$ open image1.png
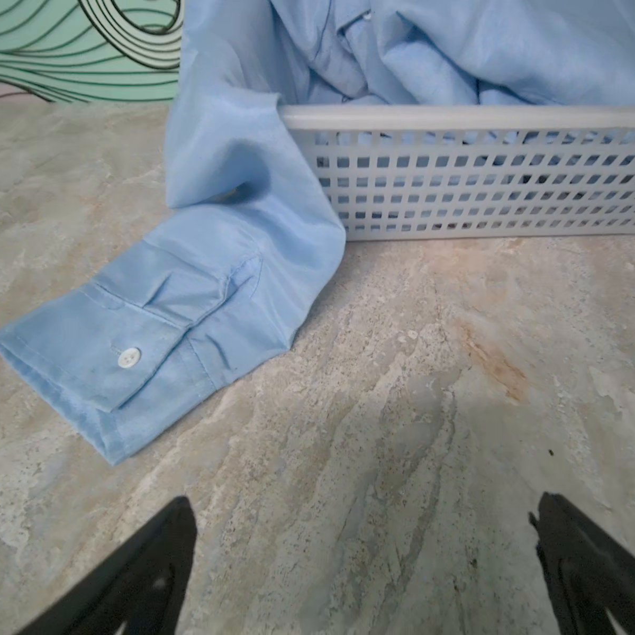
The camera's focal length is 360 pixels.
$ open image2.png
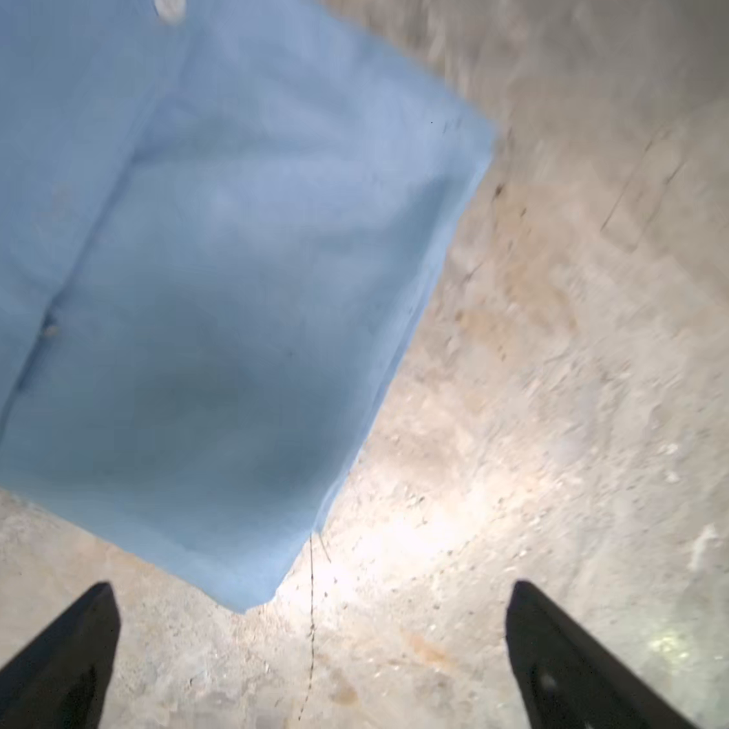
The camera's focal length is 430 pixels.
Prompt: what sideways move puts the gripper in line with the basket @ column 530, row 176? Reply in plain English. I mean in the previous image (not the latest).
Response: Just about 0.097m right.

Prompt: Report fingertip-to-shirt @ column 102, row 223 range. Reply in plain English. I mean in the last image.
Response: It's 0.135m.

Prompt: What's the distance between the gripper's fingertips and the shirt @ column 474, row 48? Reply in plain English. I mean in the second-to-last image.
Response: Approximately 0.225m.

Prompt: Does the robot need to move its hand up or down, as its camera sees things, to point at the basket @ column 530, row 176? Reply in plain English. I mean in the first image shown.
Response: Should be up.

